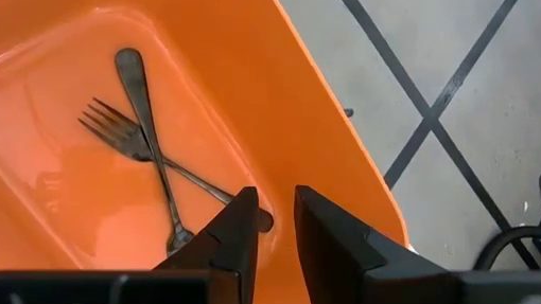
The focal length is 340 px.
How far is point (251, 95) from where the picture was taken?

0.23 metres.

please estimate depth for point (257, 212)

0.09 metres.

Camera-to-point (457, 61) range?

1.82 metres.

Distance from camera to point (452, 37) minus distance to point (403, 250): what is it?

1.74 metres.

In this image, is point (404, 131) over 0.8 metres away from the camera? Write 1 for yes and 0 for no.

1

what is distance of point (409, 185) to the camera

1.62 metres.

